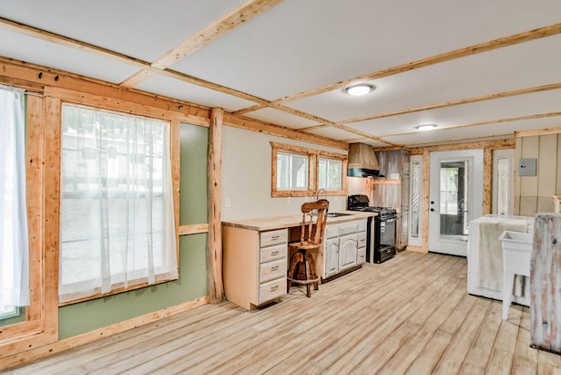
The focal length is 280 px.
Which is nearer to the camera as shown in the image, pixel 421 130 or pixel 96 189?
pixel 96 189

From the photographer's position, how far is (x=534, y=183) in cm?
456

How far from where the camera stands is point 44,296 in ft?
7.77

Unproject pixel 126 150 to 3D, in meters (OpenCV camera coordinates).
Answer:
(-1.48, -0.36, 2.74)

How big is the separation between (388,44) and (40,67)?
2707 mm

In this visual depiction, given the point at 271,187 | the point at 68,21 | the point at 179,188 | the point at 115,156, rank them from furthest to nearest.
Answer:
1. the point at 271,187
2. the point at 179,188
3. the point at 115,156
4. the point at 68,21

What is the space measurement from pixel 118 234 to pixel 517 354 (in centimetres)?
368

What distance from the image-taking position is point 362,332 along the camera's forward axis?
9.03 feet

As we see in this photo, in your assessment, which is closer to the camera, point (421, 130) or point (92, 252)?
point (92, 252)

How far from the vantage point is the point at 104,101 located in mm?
2658

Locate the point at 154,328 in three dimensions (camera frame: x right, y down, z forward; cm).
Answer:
(-126, 140, 286)

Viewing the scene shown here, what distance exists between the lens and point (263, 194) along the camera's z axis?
13.7 feet

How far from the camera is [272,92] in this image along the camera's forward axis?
291 centimetres

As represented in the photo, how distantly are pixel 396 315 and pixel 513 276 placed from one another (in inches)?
50.8

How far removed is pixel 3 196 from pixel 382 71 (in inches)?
123

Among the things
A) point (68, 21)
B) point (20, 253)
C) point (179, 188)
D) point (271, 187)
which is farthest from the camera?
point (271, 187)

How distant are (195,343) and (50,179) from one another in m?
1.87

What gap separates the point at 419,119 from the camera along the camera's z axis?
383 cm

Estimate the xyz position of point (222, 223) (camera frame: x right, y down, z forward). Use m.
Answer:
(-0.73, 0.44, 3.58)

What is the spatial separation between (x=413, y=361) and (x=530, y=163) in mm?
4109

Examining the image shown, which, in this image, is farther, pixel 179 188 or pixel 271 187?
pixel 271 187

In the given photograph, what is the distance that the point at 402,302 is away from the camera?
3472mm

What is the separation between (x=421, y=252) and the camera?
6.23 m
